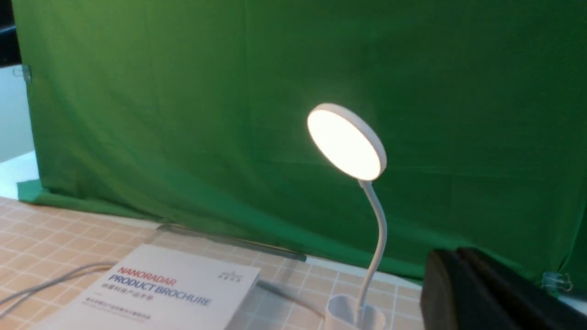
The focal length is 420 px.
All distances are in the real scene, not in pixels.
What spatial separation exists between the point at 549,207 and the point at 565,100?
0.15 metres

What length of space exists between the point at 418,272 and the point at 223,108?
41.4 centimetres

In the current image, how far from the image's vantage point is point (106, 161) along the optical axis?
77.0cm

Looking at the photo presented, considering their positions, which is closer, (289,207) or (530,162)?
(530,162)

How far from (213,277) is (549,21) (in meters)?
0.55

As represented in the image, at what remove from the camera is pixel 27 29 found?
73.1 centimetres

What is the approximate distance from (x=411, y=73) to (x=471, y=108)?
9.5 cm

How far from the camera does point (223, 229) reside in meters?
0.75

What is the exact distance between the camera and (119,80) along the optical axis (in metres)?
0.72

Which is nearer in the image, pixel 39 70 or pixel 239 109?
pixel 239 109

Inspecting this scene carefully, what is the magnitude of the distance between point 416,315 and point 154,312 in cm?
36.2

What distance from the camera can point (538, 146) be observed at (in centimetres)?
56.3

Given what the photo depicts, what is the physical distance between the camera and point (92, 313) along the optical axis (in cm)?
51.3

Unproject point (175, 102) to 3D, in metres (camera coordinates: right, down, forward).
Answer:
(-0.212, -0.118, 0.698)

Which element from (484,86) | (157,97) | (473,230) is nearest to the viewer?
(484,86)

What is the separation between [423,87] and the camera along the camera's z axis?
578 millimetres

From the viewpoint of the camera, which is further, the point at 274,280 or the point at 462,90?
the point at 274,280

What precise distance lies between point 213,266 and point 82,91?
1.337ft

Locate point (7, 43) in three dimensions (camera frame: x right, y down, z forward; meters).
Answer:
(-0.536, -0.234, 0.754)

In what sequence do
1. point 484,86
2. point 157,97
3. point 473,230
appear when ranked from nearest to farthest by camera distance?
point 484,86, point 473,230, point 157,97

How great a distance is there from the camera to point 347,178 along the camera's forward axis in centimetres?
66.0

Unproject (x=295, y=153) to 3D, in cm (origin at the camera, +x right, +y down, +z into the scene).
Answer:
(-1.1, -3.0, 66.8)

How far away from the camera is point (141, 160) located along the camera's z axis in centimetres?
75.4
